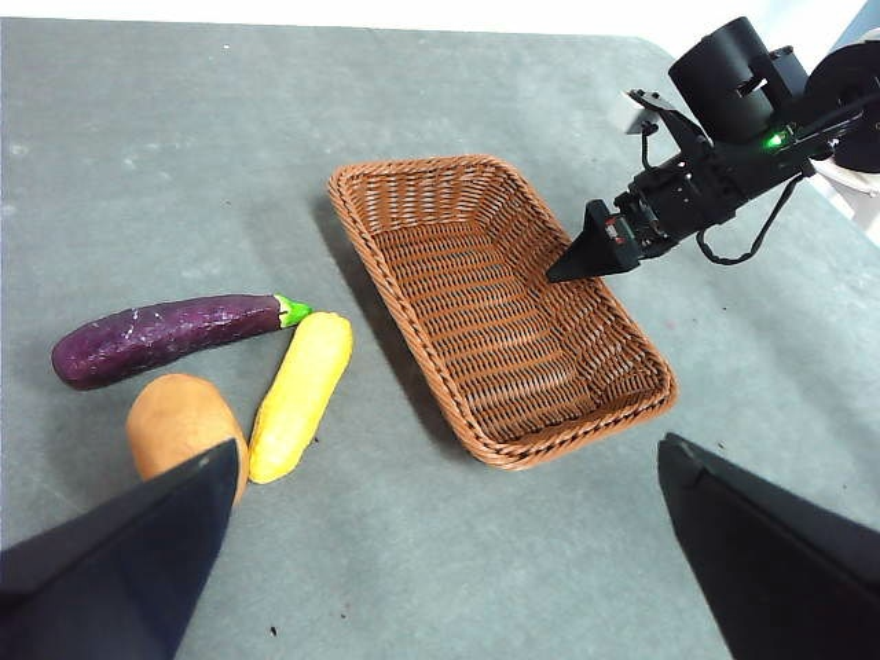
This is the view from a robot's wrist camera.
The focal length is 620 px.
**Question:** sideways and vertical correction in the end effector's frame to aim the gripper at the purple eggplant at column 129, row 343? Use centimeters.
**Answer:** Move 20.0 centimeters left and 7.2 centimeters down.

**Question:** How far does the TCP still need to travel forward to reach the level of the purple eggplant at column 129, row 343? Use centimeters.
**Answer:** It's 24.9 centimeters.

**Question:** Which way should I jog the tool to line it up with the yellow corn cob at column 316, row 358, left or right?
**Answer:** Looks like left.

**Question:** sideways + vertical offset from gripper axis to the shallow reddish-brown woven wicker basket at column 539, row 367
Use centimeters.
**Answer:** Move 7.4 centimeters right and 13.9 centimeters down.

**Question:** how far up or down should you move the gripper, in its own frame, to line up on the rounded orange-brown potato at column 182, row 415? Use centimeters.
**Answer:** Move the gripper 9.5 centimeters down.

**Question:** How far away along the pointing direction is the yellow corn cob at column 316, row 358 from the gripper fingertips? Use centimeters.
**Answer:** That'd be 27.4 centimeters.

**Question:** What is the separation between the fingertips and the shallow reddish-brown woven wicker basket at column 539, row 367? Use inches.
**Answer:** Approximately 15.5 inches.

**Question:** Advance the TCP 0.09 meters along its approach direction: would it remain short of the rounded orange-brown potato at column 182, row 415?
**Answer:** Yes

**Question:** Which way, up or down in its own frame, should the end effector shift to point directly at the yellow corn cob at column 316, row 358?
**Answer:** Move the gripper down.

